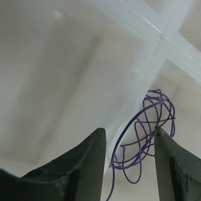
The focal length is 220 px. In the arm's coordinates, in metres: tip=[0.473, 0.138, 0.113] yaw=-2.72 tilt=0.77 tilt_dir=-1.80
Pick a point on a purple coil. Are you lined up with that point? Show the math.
Purple coil: at (154, 117)
Where the gripper would land if lowered vertically: (120, 127)
Offset right in the picture: about 0.084 m
Offset up in the picture: about -0.029 m (measured in the arm's xy plane; from this camera angle, the point appears above the landing spot)
Picture right, in the arm's axes = (cos(yaw), sin(yaw)) = (cos(-2.72), sin(-2.72)) = (-0.912, -0.409)
Picture up, in the arm's axes = (-sin(yaw), cos(yaw)) = (0.409, -0.912)
Move = offset right * picture right + offset up * picture up = 0.084 * (-0.912, -0.409) + (-0.029) * (0.409, -0.912) = (-0.088, -0.008) m
New position = tip + move = (0.473, 0.138) + (-0.088, -0.008) = (0.385, 0.130) m
Length of the move = sqrt((-0.088)^2 + (-0.008)^2) = 0.088 m
Lined up (within 0.02 m)? 0.088 >= 0.02, so no
